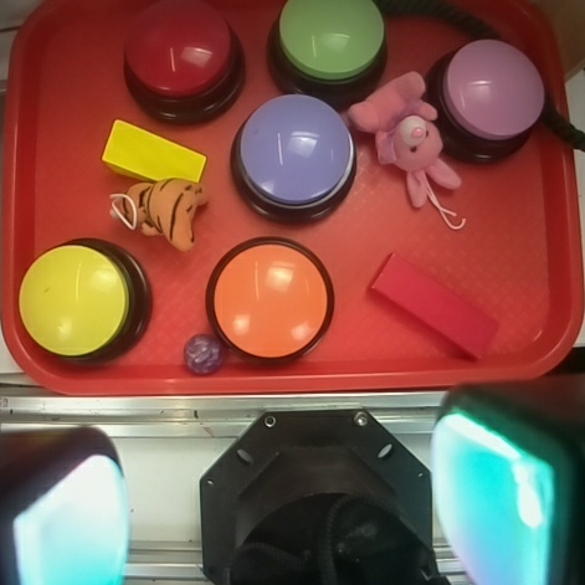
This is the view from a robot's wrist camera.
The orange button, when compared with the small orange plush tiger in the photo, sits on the right.
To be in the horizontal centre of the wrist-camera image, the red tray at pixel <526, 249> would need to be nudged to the left.
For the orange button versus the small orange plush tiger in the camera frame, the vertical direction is down.
